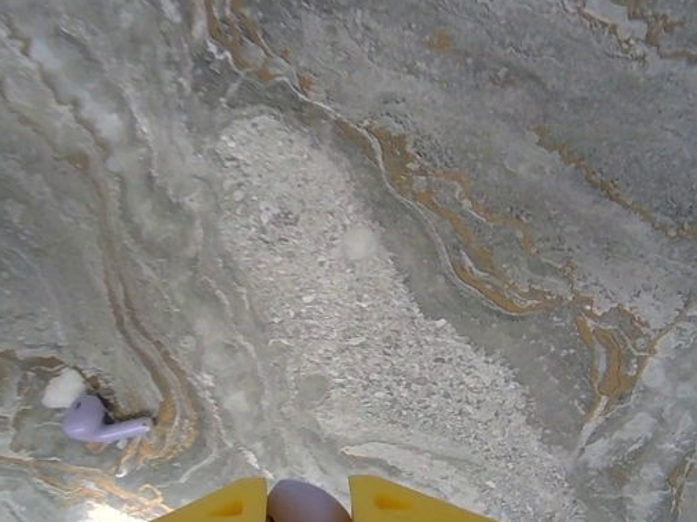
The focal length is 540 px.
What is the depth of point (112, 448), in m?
0.21
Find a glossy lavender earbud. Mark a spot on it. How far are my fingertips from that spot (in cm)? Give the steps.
Where the fingertips would meet: pixel (309, 504), depth: about 9.3 cm
Glossy lavender earbud: pixel (86, 423), depth: about 19.9 cm
Ahead = object depth - fingertip depth = 19.9 - 9.3 = 10.6 cm
Right of the fingertips: about -8.2 cm
Down from the fingertips: about 1.0 cm
Distance = sqrt(ahead^2 + right^2 + down^2) = sqrt(10.6^2 + (-8.2)^2 + 1.0^2) = 13.4 cm
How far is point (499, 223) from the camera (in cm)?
18.3
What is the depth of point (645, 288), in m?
0.18
